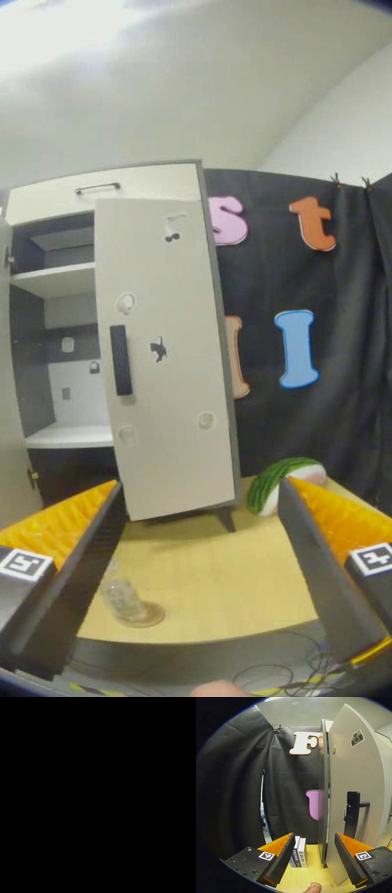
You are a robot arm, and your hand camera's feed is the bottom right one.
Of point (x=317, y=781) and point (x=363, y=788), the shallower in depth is point (x=363, y=788).
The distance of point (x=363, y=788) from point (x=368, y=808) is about 4.4 cm.
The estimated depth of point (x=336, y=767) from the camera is 24.9 cm.
